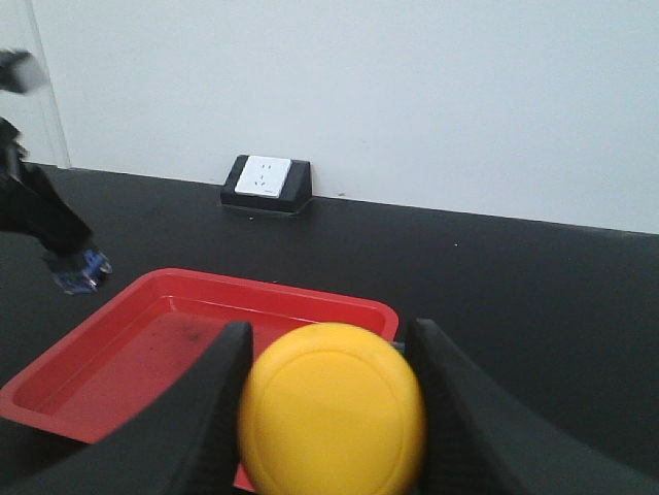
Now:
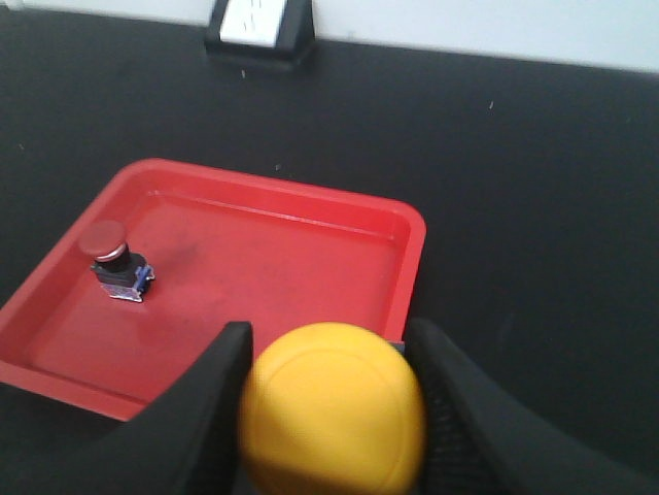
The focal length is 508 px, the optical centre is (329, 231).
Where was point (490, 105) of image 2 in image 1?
[456, 244]
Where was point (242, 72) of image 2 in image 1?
[250, 218]
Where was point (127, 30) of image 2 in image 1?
[157, 187]
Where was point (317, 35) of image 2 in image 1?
[314, 194]
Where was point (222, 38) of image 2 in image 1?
[237, 191]
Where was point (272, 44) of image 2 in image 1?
[277, 197]
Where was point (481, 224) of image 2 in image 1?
[447, 326]
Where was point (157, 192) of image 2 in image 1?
[170, 295]
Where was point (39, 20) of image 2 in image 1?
[84, 177]
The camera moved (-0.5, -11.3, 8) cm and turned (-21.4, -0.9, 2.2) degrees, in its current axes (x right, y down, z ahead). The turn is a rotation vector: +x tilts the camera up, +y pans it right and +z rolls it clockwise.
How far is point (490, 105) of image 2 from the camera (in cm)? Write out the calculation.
Match in image 1: (456, 244)
Lens distortion: small
Corrected for the turn = (456, 244) rotated by (21.4, 0.9, -2.2) degrees = (470, 41)
Disparity in y = 41 - 105 = -64 px
Pixels from centre = 41 - 231 = -190 px
Depth = (focal length × move down - pixels from centre × move ahead) / disparity = (508 × (-11.3) - (-190) × 8) / (-64) = (-5740.4 - (-1520)) / (-64) = -4220.4 / (-64) = 65.9 cm
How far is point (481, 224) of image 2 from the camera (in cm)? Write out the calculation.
Match in image 1: (447, 326)
Lens distortion: small
Corrected for the turn = (447, 326) rotated by (21.4, 0.9, -2.2) degrees = (456, 129)
Disparity in y = 129 - 224 = -95 px
Pixels from centre = 129 - 231 = -102 px
Depth = (focal length × move down - pixels from centre × move ahead) / disparity = (508 × (-11.3) - (-102) × 8) / (-95) = (-5740.4 - (-816)) / (-95) = -4924.4 / (-95) = 51.8 cm
